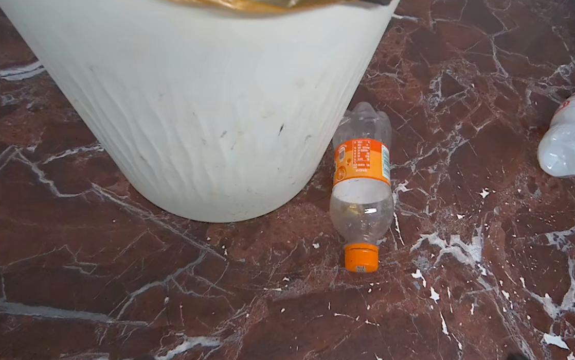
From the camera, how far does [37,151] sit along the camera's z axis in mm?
352

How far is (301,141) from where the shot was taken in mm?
242

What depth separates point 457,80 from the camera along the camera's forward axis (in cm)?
47.0

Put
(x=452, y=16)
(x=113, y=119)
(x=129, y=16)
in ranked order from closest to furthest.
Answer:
(x=129, y=16) < (x=113, y=119) < (x=452, y=16)

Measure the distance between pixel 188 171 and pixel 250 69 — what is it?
0.351 ft

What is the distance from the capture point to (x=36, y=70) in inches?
15.40

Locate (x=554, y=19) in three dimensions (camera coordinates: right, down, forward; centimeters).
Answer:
(48.8, -27.5, 57.5)

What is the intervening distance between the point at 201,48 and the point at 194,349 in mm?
235

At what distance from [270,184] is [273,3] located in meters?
0.179

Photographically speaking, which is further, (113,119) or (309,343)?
(309,343)

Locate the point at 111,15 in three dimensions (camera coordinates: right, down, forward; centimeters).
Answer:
(-6.3, -5.6, 13.4)

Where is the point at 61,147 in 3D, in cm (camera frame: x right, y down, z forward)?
(-21.1, -3.0, 35.6)

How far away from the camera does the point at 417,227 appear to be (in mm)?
361

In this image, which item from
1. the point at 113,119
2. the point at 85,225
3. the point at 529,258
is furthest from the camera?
the point at 529,258

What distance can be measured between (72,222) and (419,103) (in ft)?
1.311

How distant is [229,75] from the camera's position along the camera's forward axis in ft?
0.520

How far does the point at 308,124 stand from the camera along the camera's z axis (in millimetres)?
226

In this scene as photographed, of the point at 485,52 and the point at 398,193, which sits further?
the point at 485,52

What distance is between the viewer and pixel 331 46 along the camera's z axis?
16.1 centimetres

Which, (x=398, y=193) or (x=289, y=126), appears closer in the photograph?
(x=289, y=126)

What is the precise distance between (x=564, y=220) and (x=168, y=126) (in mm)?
454

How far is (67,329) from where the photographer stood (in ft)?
0.952

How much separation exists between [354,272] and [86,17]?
10.97 inches
